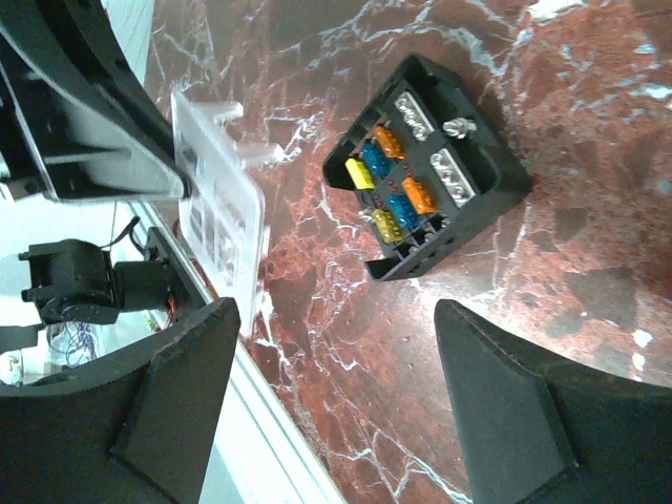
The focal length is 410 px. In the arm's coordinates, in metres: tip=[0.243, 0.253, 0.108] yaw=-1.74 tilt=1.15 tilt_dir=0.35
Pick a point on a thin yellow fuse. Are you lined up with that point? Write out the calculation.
Thin yellow fuse: pixel (360, 175)
Spot straight below the gripper: (467, 294)
Gap right in the picture ≈ -0.042 m
Gap up in the picture ≈ 0.064 m
Picture right, in the arm's axes = (cos(yaw), sin(yaw)) = (cos(-1.74), sin(-1.74)) = (-0.168, -0.986)
Picture up, in the arm's axes = (-sin(yaw), cos(yaw)) = (0.986, -0.168)
Move = gap right × picture right + gap up × picture up = -0.042 × (-0.168, -0.986) + 0.064 × (0.986, -0.168) = (0.070, 0.031) m
Target = tip + move = (0.243, 0.253) + (0.070, 0.031) = (0.313, 0.284) m
Distance to move = √(0.070² + 0.031²) = 0.077 m
Lined up (within 0.02 m)? 0.077 ≥ 0.02, so no
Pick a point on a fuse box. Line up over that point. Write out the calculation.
Fuse box: pixel (439, 173)
Spot straight below the gripper: (467, 294)
Gap right in the picture ≈ 0.002 m
Gap up in the picture ≈ 0.058 m
Picture right, in the arm's axes = (cos(yaw), sin(yaw)) = (cos(-1.74), sin(-1.74)) = (-0.168, -0.986)
Picture up, in the arm's axes = (-sin(yaw), cos(yaw)) = (0.986, -0.168)
Move = gap right × picture right + gap up × picture up = 0.002 × (-0.168, -0.986) + 0.058 × (0.986, -0.168) = (0.057, -0.012) m
Target = tip + move = (0.243, 0.253) + (0.057, -0.012) = (0.300, 0.241) m
Distance to move = √(0.057² + (-0.012)²) = 0.058 m
Lined up already (within 0.02 m)? 0.058 ≥ 0.02, so no
